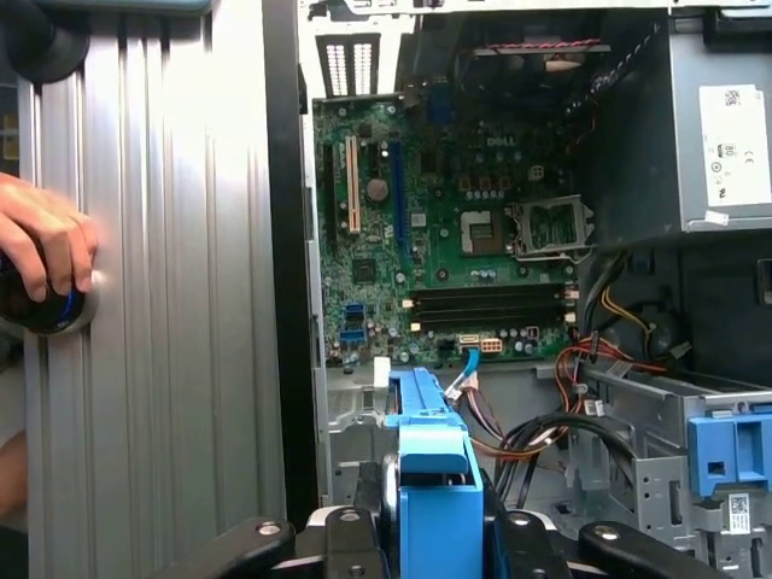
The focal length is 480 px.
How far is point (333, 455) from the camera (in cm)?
45.0
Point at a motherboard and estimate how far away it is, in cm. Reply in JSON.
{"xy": [456, 228], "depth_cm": 44.2}
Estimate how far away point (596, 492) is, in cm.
43.0
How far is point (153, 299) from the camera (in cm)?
44.7
